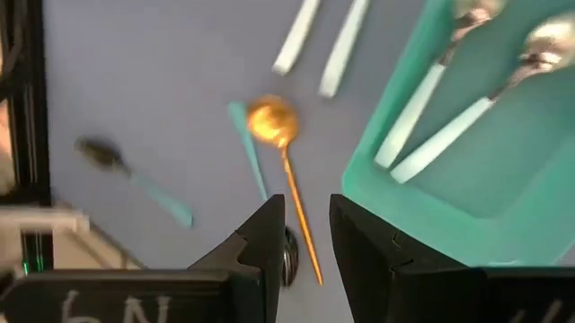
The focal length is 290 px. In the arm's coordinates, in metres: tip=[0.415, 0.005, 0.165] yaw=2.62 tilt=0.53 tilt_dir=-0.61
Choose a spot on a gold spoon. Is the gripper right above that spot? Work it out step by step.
Gold spoon: at (272, 117)
Spot straight below the gripper: (394, 132)
Error right in the picture ~ -0.102 m
Error up in the picture ~ 0.005 m
Picture right, in the arm's axes = (cos(yaw), sin(yaw)) = (cos(2.62), sin(2.62)) = (-0.867, 0.498)
Picture up, in the arm's axes = (-sin(yaw), cos(yaw)) = (-0.498, -0.867)
Move = error right * picture right + error up * picture up = -0.102 * (-0.867, 0.498) + 0.005 * (-0.498, -0.867) = (0.086, -0.055) m
Goal = tip + move = (0.415, 0.005) + (0.086, -0.055) = (0.501, -0.050) m
Length of the move = sqrt(0.086**2 + (-0.055)**2) = 0.102 m
Lined up (within 0.02 m)? 0.102 >= 0.02, so no
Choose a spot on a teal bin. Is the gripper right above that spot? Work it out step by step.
Teal bin: at (483, 206)
Spot straight below the gripper: (394, 132)
Error right in the picture ~ 0.070 m
Error up in the picture ~ -0.054 m
Picture right, in the arm's axes = (cos(yaw), sin(yaw)) = (cos(2.62), sin(2.62)) = (-0.867, 0.498)
Picture up, in the arm's axes = (-sin(yaw), cos(yaw)) = (-0.498, -0.867)
Move = error right * picture right + error up * picture up = 0.070 * (-0.867, 0.498) + (-0.054) * (-0.498, -0.867) = (-0.034, 0.082) m
Goal = tip + move = (0.415, 0.005) + (-0.034, 0.082) = (0.381, 0.087) m
Length of the move = sqrt((-0.034)**2 + 0.082**2) = 0.089 m
Lined up (within 0.02 m)? 0.089 >= 0.02, so no
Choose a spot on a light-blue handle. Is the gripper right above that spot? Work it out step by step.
Light-blue handle: at (171, 205)
Spot straight below the gripper: (394, 132)
Error right in the picture ~ -0.273 m
Error up in the picture ~ -0.129 m
Picture right, in the arm's axes = (cos(yaw), sin(yaw)) = (cos(2.62), sin(2.62)) = (-0.867, 0.498)
Picture up, in the arm's axes = (-sin(yaw), cos(yaw)) = (-0.498, -0.867)
Move = error right * picture right + error up * picture up = -0.273 * (-0.867, 0.498) + (-0.129) * (-0.498, -0.867) = (0.301, -0.024) m
Goal = tip + move = (0.415, 0.005) + (0.301, -0.024) = (0.716, -0.019) m
Length of the move = sqrt(0.301**2 + (-0.024)**2) = 0.302 m
Lined up (within 0.02 m)? 0.302 >= 0.02, so no
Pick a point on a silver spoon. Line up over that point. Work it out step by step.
Silver spoon: at (548, 56)
Spot straight below the gripper: (394, 132)
Error right in the picture ~ 0.085 m
Error up in the picture ~ 0.056 m
Picture right, in the arm's axes = (cos(yaw), sin(yaw)) = (cos(2.62), sin(2.62)) = (-0.867, 0.498)
Picture up, in the arm's axes = (-sin(yaw), cos(yaw)) = (-0.498, -0.867)
Move = error right * picture right + error up * picture up = 0.085 * (-0.867, 0.498) + 0.056 * (-0.498, -0.867) = (-0.102, -0.006) m
Goal = tip + move = (0.415, 0.005) + (-0.102, -0.006) = (0.313, -0.001) m
Length of the move = sqrt((-0.102)**2 + (-0.006)**2) = 0.102 m
Lined up before the move (within 0.02 m)? 0.102 >= 0.02, so no
